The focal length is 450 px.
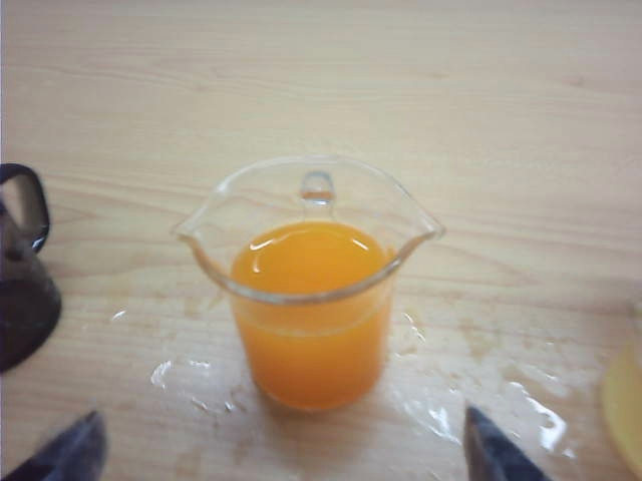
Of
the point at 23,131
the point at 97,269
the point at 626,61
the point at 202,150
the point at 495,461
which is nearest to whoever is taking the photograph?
the point at 495,461

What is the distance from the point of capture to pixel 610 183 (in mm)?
226

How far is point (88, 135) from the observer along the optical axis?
0.912ft

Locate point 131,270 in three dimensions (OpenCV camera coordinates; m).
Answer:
(-0.083, 0.013, 0.194)

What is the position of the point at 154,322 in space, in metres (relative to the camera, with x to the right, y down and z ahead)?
(-0.065, 0.032, 0.173)

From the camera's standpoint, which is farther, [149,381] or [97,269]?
[97,269]

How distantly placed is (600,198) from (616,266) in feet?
0.149

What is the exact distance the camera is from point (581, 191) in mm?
222

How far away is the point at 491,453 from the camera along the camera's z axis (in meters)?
0.083

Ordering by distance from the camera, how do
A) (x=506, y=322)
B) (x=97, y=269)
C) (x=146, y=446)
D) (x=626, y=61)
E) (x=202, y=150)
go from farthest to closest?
(x=626, y=61)
(x=202, y=150)
(x=97, y=269)
(x=506, y=322)
(x=146, y=446)

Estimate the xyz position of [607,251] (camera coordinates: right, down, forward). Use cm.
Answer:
(11.8, 0.5, 19.3)

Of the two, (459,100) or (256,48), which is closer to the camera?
(459,100)

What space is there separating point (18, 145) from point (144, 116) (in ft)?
0.243

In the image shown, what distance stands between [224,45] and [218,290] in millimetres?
267

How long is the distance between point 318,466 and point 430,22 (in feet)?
1.248

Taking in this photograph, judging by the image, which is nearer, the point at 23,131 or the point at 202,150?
the point at 202,150

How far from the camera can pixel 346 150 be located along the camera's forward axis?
10.12 inches

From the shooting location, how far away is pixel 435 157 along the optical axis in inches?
9.76

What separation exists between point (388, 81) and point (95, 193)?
0.202 metres

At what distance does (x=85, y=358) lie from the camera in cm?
16.3

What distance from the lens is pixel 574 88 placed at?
30.1 centimetres

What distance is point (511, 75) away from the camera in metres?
0.319

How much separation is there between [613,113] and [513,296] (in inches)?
6.76
